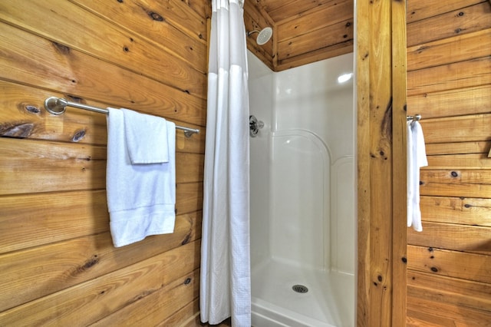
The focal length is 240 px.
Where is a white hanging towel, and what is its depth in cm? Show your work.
Pixel: (140, 176)
Endpoints: (138, 113), (140, 240)
Size in the image = sqrt((140 - 138)**2 + (240 - 113)**2) = 127 px
True size ~ 60.0 cm
Depth = focal length * true size / size in the image = 240 * 60.0 / 127 = 113.4 cm
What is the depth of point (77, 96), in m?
1.04
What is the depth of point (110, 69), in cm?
114.0
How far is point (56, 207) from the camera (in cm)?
98.8
